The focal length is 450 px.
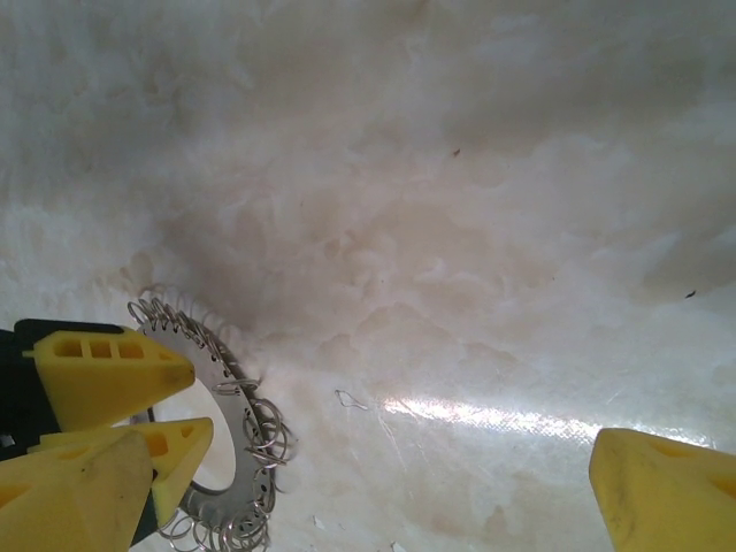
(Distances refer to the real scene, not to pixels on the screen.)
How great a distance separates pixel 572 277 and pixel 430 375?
0.211 ft

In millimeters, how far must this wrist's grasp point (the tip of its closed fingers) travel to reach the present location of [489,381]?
79

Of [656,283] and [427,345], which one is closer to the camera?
[656,283]

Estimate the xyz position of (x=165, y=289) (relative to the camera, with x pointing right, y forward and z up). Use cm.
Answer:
(-11.8, 26.2, -0.5)

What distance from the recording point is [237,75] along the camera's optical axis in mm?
197

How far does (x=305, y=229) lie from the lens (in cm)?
19.4

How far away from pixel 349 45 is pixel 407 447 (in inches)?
6.24

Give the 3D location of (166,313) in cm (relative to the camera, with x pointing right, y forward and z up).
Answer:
(-11.9, 26.6, -1.9)

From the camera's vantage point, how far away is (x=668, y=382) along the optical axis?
0.423ft

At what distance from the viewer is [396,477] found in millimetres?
194

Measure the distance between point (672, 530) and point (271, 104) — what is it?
0.187 m

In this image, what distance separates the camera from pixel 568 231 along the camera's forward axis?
136mm

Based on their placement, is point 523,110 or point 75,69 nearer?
point 523,110

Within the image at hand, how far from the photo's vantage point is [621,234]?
0.128 meters

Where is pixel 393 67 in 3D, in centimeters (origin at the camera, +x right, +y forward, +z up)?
(0.9, 15.6, 7.4)

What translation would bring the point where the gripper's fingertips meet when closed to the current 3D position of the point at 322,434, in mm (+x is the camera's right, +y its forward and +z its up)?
(-22, 120, -37)

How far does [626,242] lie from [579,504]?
89 millimetres

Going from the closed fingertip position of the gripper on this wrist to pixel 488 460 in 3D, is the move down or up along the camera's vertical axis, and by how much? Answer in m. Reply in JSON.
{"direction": "down", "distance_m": 0.031}

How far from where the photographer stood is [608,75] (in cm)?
12.2

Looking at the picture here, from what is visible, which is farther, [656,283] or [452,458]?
[452,458]

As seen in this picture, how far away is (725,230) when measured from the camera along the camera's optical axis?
11.5 centimetres

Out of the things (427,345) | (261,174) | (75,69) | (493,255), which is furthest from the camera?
(75,69)

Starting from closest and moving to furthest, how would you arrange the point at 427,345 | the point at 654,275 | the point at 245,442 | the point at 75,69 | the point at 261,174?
the point at 654,275 < the point at 427,345 < the point at 261,174 < the point at 245,442 < the point at 75,69

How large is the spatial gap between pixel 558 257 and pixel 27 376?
0.633ft

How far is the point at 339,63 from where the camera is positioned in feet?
0.550

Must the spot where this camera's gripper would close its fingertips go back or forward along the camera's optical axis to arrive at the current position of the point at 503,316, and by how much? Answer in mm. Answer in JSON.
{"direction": "forward", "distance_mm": 59}

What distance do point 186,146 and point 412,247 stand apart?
0.441 feet
